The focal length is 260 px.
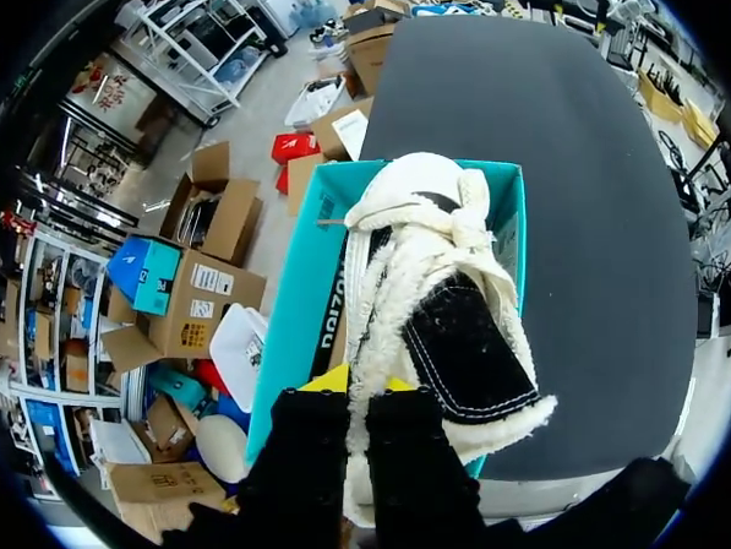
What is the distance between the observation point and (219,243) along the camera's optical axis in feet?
3.927

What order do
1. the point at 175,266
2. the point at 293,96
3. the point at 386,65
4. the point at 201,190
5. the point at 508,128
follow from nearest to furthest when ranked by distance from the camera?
the point at 508,128, the point at 386,65, the point at 175,266, the point at 201,190, the point at 293,96

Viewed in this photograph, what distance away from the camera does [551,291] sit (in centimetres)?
28.0

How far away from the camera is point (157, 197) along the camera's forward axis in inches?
92.09

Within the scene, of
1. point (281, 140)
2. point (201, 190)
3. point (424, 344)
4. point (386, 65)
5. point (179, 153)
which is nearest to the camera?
point (424, 344)

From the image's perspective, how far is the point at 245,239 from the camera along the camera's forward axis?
1.471 metres

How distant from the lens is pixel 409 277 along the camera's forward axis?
11.8 cm

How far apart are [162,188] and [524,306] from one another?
141.72 inches

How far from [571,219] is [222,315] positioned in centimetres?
134.9

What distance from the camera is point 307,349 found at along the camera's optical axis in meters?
0.291

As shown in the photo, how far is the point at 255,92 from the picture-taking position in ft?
7.098

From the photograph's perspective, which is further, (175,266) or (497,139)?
(175,266)

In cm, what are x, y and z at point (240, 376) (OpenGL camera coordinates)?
(-54.7, -45.3, -98.3)

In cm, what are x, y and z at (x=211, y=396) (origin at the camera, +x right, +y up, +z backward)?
(-80.2, -64.2, -107.1)

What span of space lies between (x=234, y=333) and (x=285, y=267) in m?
1.026

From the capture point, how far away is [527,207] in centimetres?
31.6

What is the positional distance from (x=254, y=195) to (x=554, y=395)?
4.735 ft

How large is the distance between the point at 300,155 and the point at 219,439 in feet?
4.804

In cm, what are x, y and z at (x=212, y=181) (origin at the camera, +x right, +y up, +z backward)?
(-96.3, 58.5, -135.6)

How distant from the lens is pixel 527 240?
0.311 m

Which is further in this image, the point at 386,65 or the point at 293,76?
the point at 293,76

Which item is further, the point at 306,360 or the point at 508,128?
the point at 508,128

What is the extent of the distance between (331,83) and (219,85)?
1644mm
